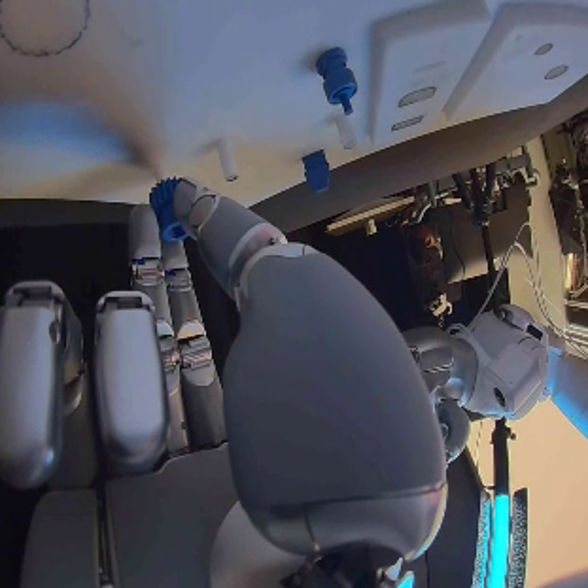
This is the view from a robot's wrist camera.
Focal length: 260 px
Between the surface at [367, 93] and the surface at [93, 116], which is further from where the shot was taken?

The more distant is the surface at [367, 93].

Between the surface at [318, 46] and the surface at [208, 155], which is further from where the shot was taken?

The more distant is the surface at [208, 155].

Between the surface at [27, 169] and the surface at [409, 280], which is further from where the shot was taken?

The more distant is the surface at [409, 280].

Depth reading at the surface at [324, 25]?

Roughly 7.6 centimetres.

